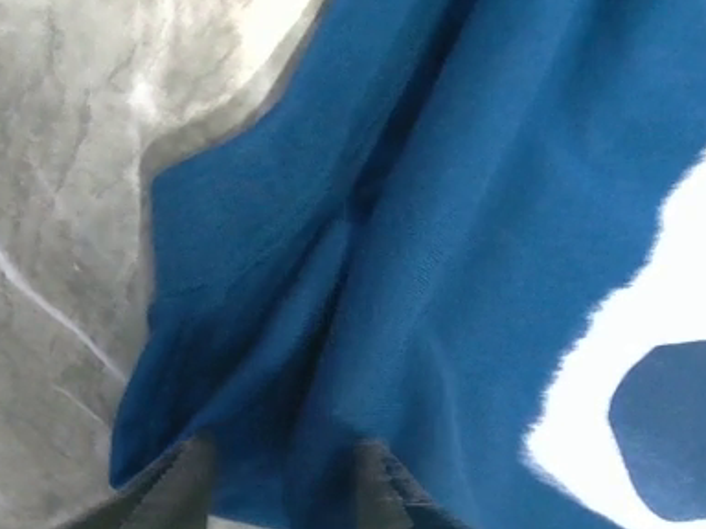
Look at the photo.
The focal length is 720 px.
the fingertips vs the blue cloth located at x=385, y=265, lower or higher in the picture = Lower.
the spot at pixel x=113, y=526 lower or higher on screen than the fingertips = Lower.
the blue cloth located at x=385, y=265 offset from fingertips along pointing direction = 36 mm.
